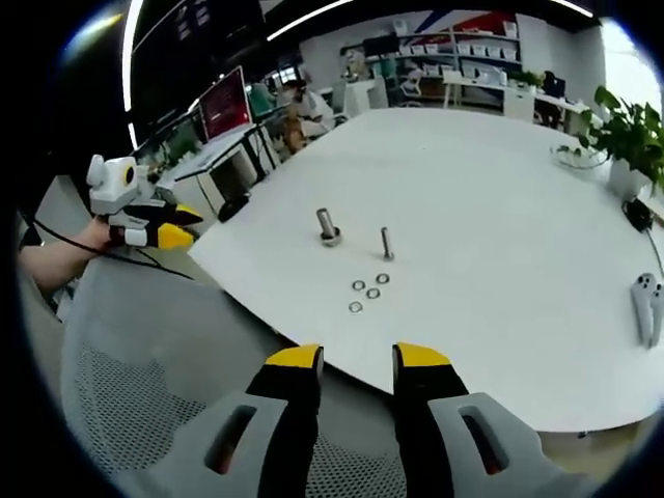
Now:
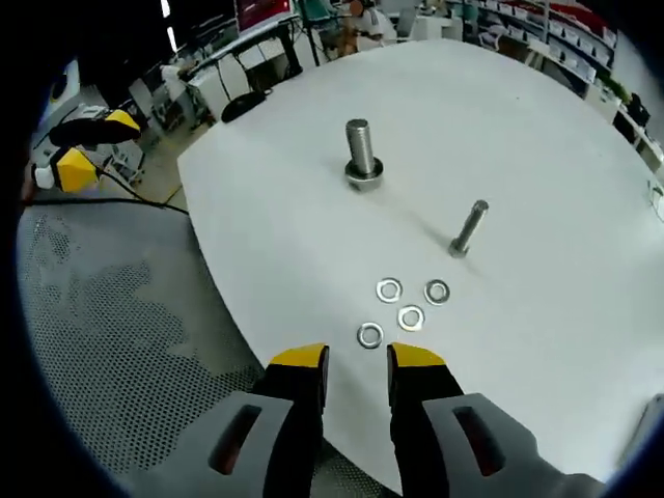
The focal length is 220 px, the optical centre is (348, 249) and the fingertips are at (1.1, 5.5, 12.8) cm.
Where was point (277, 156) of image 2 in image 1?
[274, 238]
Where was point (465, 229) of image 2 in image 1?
[385, 245]
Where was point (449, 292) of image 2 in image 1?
[389, 277]
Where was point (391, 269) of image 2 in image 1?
[354, 278]
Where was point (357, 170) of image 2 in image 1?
[327, 236]
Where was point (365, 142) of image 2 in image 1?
[328, 220]
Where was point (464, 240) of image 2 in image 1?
[388, 251]
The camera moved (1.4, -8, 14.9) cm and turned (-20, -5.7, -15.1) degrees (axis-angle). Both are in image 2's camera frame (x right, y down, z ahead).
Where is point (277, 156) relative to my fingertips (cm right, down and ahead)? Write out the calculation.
In image 1: (274, 238)
Lens distortion: too large to triangulate
Depth by eye ≈ 25.7 cm
Right of the camera ≈ -9.2 cm
Down from the camera ≈ -12.1 cm
Offset = (right, down, depth) - fingertips = (-9.2, -12.1, 25.7) - (1.1, 5.5, 12.8) = (-10.3, -17.6, 12.9) cm
Between the fingers? no
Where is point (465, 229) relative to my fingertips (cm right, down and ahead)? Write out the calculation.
In image 1: (385, 245)
Lens distortion: small
With the camera's turn undone = (385, 245) rotated by (20, 5.7, 15.1) degrees = (421, 178)
Parallax in y = 178 - 229 = -51 px
Pixels from centre = 178 - 249 = -71 px
Depth = (focal length * move down - pixels from centre * move ahead) / parallax = (220 * (-8) - (-71) * 14.9) / (-51) = (-1760 - (-1057.9)) / (-51) = -702.1 / (-51) = 13.8 cm
Right of the camera ≈ 8.2 cm
Down from the camera ≈ -1.4 cm
Offset = (right, down, depth) - fingertips = (8.2, -1.4, 13.8) - (1.1, 5.5, 12.8) = (7.1, -6.9, 1.0) cm
Between the fingers? no
